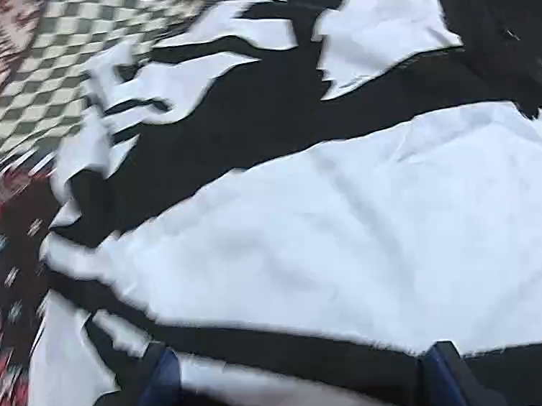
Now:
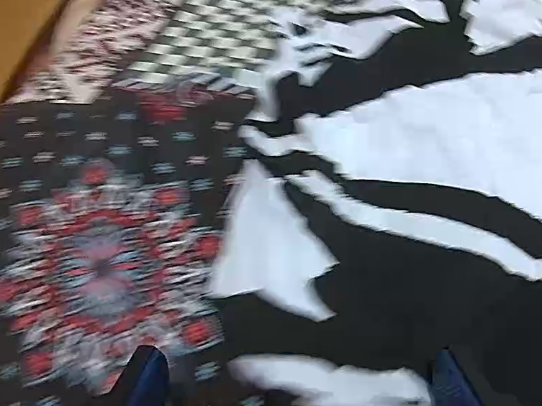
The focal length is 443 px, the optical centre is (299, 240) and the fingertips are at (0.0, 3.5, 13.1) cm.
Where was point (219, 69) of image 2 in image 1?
[41, 141]
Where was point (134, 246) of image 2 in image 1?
out of view
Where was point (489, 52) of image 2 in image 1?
[351, 91]
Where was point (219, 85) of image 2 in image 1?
[39, 165]
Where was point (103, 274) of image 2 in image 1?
out of view
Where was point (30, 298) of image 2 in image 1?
out of view
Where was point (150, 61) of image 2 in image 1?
out of view
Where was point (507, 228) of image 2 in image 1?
[354, 376]
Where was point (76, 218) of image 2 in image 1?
out of view
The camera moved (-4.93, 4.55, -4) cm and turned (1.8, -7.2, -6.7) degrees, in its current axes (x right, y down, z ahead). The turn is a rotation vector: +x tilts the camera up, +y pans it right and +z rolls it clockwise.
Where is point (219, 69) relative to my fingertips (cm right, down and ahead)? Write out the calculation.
Match in image 1: (41, 141)
Lens distortion: too large to triangulate
Estimated depth ≈ 25.1 cm
Right of the camera ≈ -4.9 cm
Down from the camera ≈ -10.4 cm
Offset = (right, down, depth) - fingertips = (-4.9, -10.4, 25.1) - (0.0, 3.5, 13.1) = (-4.9, -13.9, 12.0) cm
Between the fingers? no
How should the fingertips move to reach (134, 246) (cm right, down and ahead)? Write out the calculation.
Match in image 1: out of view, so can't triangulate
Estimated depth ≈ 17.2 cm
Right of the camera ≈ -6.7 cm
Down from the camera ≈ 0.2 cm
Offset = (right, down, depth) - fingertips = (-6.7, 0.2, 17.2) - (0.0, 3.5, 13.1) = (-6.7, -3.3, 4.1) cm
Between the fingers? no
